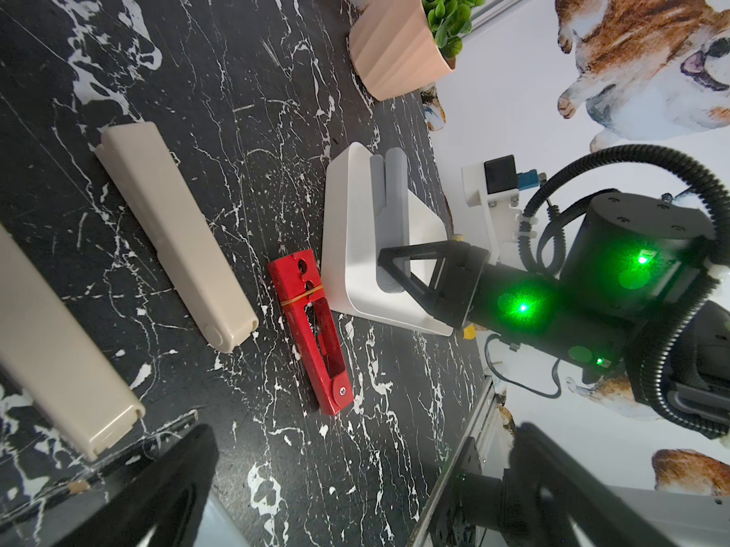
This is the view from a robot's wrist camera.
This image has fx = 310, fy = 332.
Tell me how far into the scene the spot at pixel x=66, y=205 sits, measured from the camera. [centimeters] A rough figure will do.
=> 17 cm.
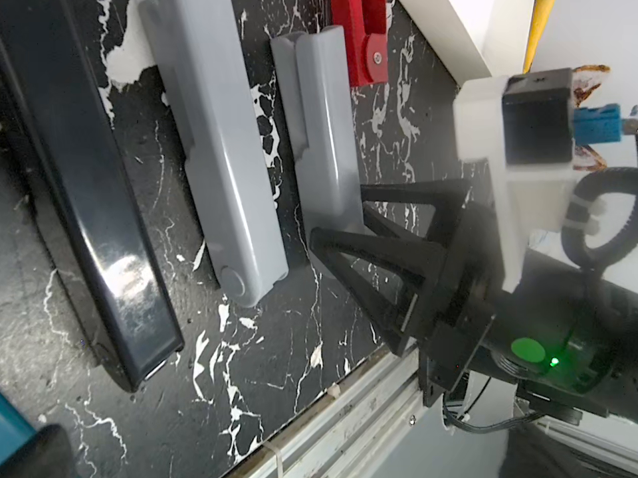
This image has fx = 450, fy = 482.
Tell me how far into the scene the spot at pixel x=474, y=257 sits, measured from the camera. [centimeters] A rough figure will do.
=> 23 cm.
